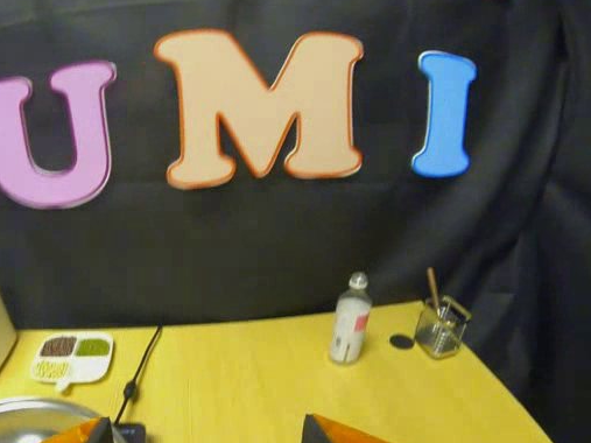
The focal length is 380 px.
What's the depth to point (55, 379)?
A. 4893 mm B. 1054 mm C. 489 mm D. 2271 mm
C
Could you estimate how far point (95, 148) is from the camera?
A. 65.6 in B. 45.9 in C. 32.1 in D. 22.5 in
D
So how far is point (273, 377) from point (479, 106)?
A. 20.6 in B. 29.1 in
B
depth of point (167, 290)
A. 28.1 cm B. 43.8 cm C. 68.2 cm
C
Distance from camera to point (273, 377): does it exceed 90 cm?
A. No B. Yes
A
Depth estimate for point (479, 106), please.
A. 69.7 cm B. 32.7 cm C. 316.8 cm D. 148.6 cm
A
